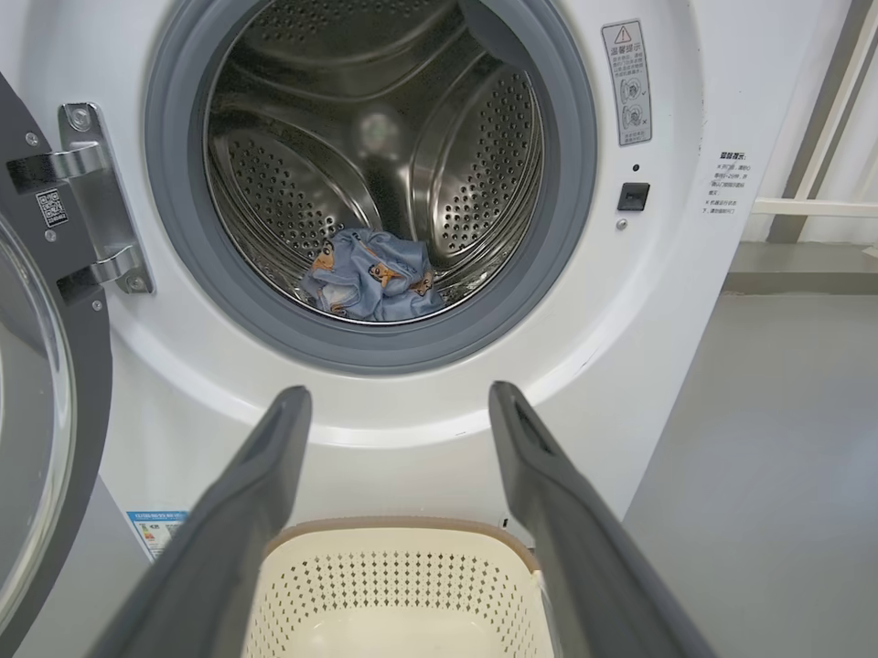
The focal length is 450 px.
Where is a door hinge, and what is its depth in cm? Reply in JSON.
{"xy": [81, 167], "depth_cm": 28.6}
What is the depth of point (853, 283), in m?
1.25
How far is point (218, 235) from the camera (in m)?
0.38
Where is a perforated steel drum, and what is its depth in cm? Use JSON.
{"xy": [374, 133], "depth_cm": 65.0}
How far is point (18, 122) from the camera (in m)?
0.24
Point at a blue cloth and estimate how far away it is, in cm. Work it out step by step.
Location: (366, 281)
Edges: (310, 267), (432, 284)
Size in pixels = √((432 - 310)² + (284 - 267)²) = 123 px
True size ≈ 14.2 cm
Depth = focal length × true size / size in pixels = 450 × 14.2 / 123 = 52.0 cm
